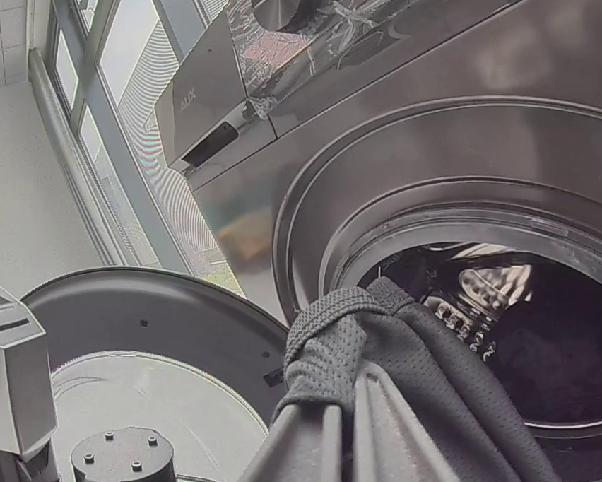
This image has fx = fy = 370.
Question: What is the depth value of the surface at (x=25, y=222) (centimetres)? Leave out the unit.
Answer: 297.9

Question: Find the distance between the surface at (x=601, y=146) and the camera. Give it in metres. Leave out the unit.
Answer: 0.133

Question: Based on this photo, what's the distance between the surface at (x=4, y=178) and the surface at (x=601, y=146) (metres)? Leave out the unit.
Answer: 4.035

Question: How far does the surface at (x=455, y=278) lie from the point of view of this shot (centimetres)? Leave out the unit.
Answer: 59.5

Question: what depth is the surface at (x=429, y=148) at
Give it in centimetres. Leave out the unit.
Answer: 19.9

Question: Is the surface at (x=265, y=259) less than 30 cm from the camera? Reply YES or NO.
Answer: NO.

